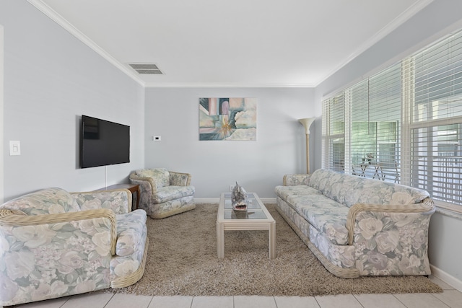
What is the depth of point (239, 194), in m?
2.80
